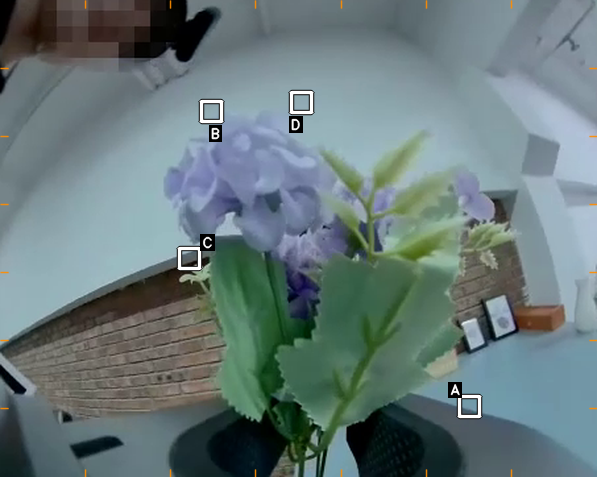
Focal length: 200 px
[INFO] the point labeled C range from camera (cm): 75.5
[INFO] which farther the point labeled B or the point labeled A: point labeled B
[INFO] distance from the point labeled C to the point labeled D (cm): 85.7
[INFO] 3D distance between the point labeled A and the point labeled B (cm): 153.0
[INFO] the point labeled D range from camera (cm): 91.0
